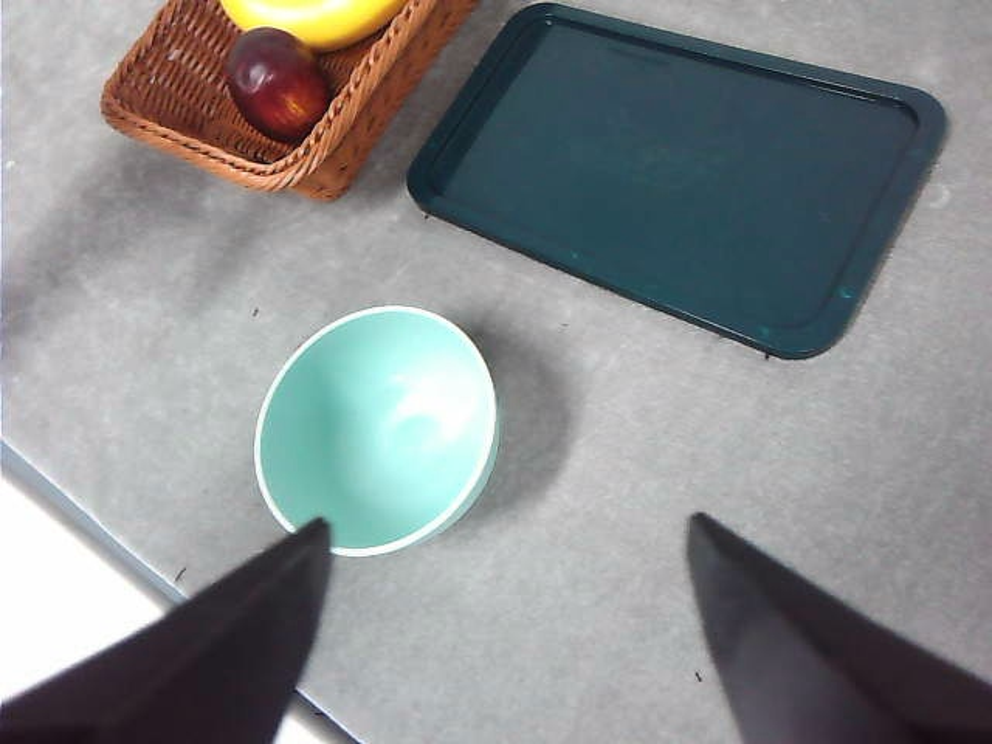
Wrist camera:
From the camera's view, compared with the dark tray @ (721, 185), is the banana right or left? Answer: left
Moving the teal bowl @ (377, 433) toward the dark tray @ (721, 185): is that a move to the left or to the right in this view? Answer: right
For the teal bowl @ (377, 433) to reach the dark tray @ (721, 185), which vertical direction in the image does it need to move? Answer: up
